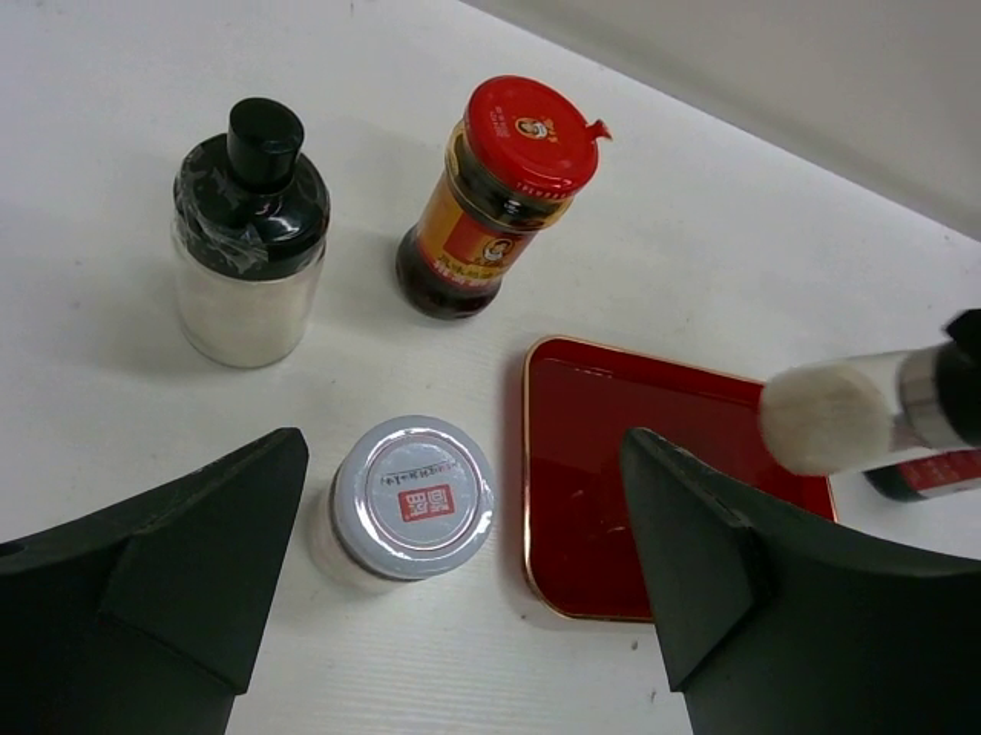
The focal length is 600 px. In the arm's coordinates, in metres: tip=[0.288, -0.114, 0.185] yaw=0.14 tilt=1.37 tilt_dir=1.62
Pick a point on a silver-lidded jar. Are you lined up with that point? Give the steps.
Silver-lidded jar: at (411, 498)
Spot straight below the gripper: (376, 514)
Offset right in the picture ≈ 0.013 m
Offset up in the picture ≈ 0.007 m
Picture right, in the arm's axes = (cos(yaw), sin(yaw)) = (cos(0.14), sin(0.14)) = (0.990, 0.140)
Picture up, in the arm's axes = (-sin(yaw), cos(yaw)) = (-0.140, 0.990)
Move = offset right × picture right + offset up × picture up = 0.013 × (0.990, 0.140) + 0.007 × (-0.140, 0.990) = (0.012, 0.009) m
Target = tip + move = (0.288, -0.114) + (0.012, 0.009) = (0.300, -0.105) m
Length of the move = √(0.012² + 0.009²) = 0.015 m
Lined up (within 0.02 m)? 0.015 < 0.02, so yes
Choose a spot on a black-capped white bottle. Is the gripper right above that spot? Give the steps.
Black-capped white bottle: at (249, 231)
Spot straight below the gripper: (376, 514)
Offset right in the picture ≈ -0.060 m
Offset up in the picture ≈ 0.096 m
Picture right, in the arm's axes = (cos(yaw), sin(yaw)) = (cos(0.14), sin(0.14)) = (0.990, 0.140)
Picture up, in the arm's axes = (-sin(yaw), cos(yaw)) = (-0.140, 0.990)
Move = offset right × picture right + offset up × picture up = -0.060 × (0.990, 0.140) + 0.096 × (-0.140, 0.990) = (-0.073, 0.087) m
Target = tip + move = (0.288, -0.114) + (-0.073, 0.087) = (0.215, -0.027) m
Length of the move = √((-0.073)² + 0.087²) = 0.114 m
Lined up (within 0.02 m)? 0.114 ≥ 0.02, so no
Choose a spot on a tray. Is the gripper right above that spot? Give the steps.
Tray: at (580, 484)
Spot straight below the gripper: (376, 514)
Offset right in the picture ≈ 0.145 m
Offset up in the picture ≈ 0.051 m
Picture right, in the arm's axes = (cos(yaw), sin(yaw)) = (cos(0.14), sin(0.14)) = (0.990, 0.140)
Picture up, in the arm's axes = (-sin(yaw), cos(yaw)) = (-0.140, 0.990)
Move = offset right × picture right + offset up × picture up = 0.145 × (0.990, 0.140) + 0.051 × (-0.140, 0.990) = (0.136, 0.071) m
Target = tip + move = (0.288, -0.114) + (0.136, 0.071) = (0.424, -0.043) m
Length of the move = √(0.136² + 0.071²) = 0.153 m
Lined up (within 0.02 m)? 0.153 ≥ 0.02, so no
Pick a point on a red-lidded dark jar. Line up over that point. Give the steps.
Red-lidded dark jar: at (491, 201)
Spot straight below the gripper: (376, 514)
Offset right in the picture ≈ 0.037 m
Offset up in the picture ≈ 0.142 m
Picture right, in the arm's axes = (cos(yaw), sin(yaw)) = (cos(0.14), sin(0.14)) = (0.990, 0.140)
Picture up, in the arm's axes = (-sin(yaw), cos(yaw)) = (-0.140, 0.990)
Move = offset right × picture right + offset up × picture up = 0.037 × (0.990, 0.140) + 0.142 × (-0.140, 0.990) = (0.017, 0.146) m
Target = tip + move = (0.288, -0.114) + (0.017, 0.146) = (0.305, 0.032) m
Length of the move = √(0.017² + 0.146²) = 0.147 m
Lined up to begin with (within 0.02 m)? 0.147 ≥ 0.02, so no
